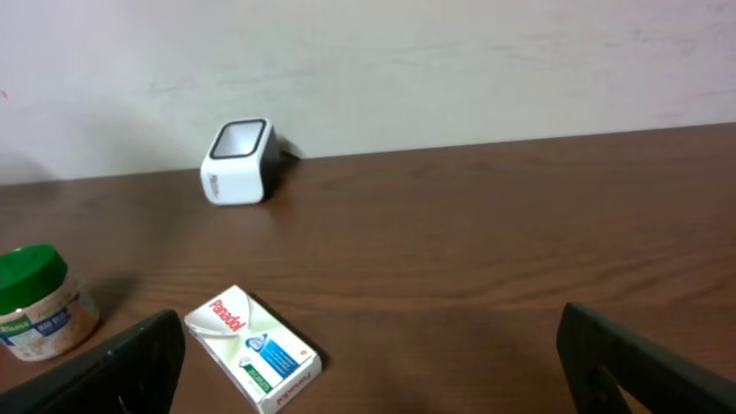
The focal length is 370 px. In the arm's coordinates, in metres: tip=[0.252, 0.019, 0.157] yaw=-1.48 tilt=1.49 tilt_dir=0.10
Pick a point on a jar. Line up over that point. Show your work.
Jar: pixel (50, 315)
Where the gripper would land: below the image
Error right in the image ≈ -0.280 m
Error up in the image ≈ 0.156 m
Image right, in the arm's axes = (cos(yaw), sin(yaw)) = (cos(-1.48), sin(-1.48)) = (0.091, -0.996)
Image up, in the arm's axes = (-sin(yaw), cos(yaw)) = (0.996, 0.091)
Move = error right × image right + error up × image up = -0.280 × (0.091, -0.996) + 0.156 × (0.996, 0.091) = (0.130, 0.293) m
Goal = tip + move = (0.252, 0.019) + (0.130, 0.293) = (0.382, 0.312) m
Distance to move = √(0.130² + 0.293²) = 0.321 m
Lined up to begin with (within 0.02 m)? 0.321 ≥ 0.02, so no
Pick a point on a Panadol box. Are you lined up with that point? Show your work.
Panadol box: pixel (269, 362)
Where the gripper would land: below the image
Error right in the image ≈ -0.088 m
Error up in the image ≈ 0.108 m
Image right, in the arm's axes = (cos(yaw), sin(yaw)) = (cos(-1.48), sin(-1.48)) = (0.091, -0.996)
Image up, in the arm's axes = (-sin(yaw), cos(yaw)) = (0.996, 0.091)
Move = error right × image right + error up × image up = -0.088 × (0.091, -0.996) + 0.108 × (0.996, 0.091) = (0.100, 0.097) m
Goal = tip + move = (0.252, 0.019) + (0.100, 0.097) = (0.352, 0.116) m
Distance to move = √(0.100² + 0.097²) = 0.139 m
Lined up (within 0.02 m)? 0.139 ≥ 0.02, so no
